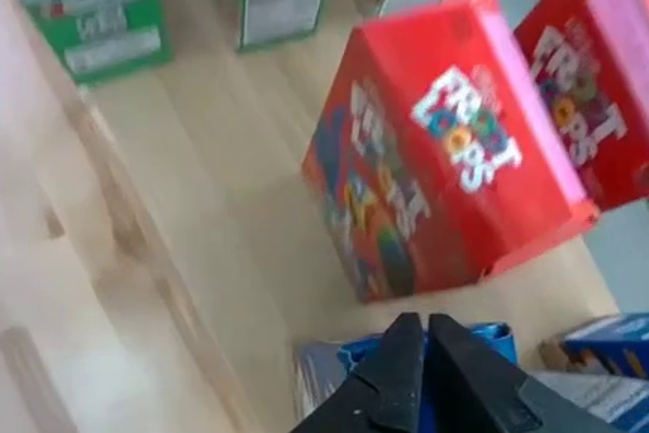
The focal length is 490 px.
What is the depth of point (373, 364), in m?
0.080
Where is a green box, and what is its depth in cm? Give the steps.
Position in the image: (99, 26)
Endpoints: (44, 36), (166, 36)
Span in the image = 166 - 44 = 122 px
True span ≈ 4.5 cm
Distance = focal length × true span / span in the image = 490 × 4.5 / 122 = 18.1 cm
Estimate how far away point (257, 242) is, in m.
0.224
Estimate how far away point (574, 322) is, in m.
0.266
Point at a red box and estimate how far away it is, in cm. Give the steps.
Position in the image: (440, 172)
Endpoints: (367, 22), (488, 274)
Span in the image = √((488 - 367)² + (274 - 22)²) = 280 px
True span ≈ 7.0 cm
Distance = focal length × true span / span in the image = 490 × 7.0 / 280 = 12.2 cm
